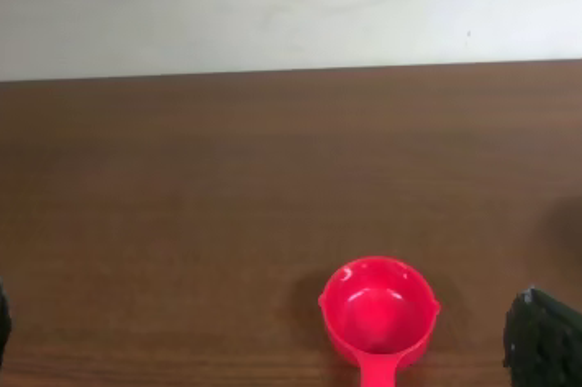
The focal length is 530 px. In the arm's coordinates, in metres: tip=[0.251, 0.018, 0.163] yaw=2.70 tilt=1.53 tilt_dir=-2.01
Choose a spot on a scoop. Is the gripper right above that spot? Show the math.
Scoop: at (381, 305)
Spot straight below the gripper: below the picture
Gap right in the picture ≈ 0.047 m
Gap up in the picture ≈ 0.145 m
Picture right, in the arm's axes = (cos(yaw), sin(yaw)) = (cos(2.70), sin(2.70)) = (-0.904, 0.427)
Picture up, in the arm's axes = (-sin(yaw), cos(yaw)) = (-0.427, -0.904)
Move = gap right × picture right + gap up × picture up = 0.047 × (-0.904, 0.427) + 0.145 × (-0.427, -0.904) = (-0.104, -0.111) m
Goal = tip + move = (0.251, 0.018) + (-0.104, -0.111) = (0.147, -0.093) m
Length of the move = √((-0.104)² + (-0.111)²) = 0.152 m
Lined up (within 0.02 m)? 0.152 ≥ 0.02, so no
